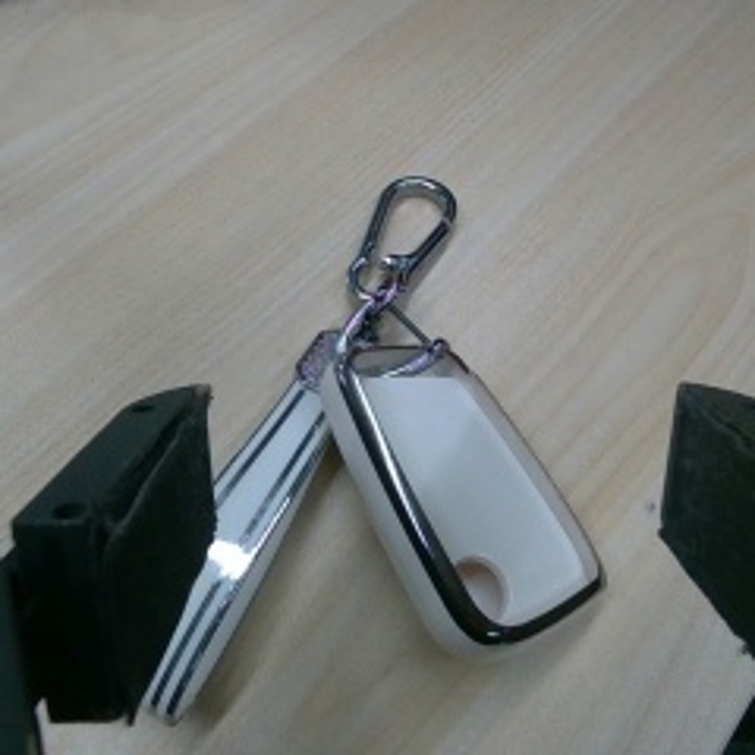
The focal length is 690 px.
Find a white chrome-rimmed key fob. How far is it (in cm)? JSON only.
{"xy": [492, 552], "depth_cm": 13.0}
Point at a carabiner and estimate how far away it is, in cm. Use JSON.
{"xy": [423, 187], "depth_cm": 19.5}
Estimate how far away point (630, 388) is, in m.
0.17
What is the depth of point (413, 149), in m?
0.20
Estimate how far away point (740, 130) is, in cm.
21.1
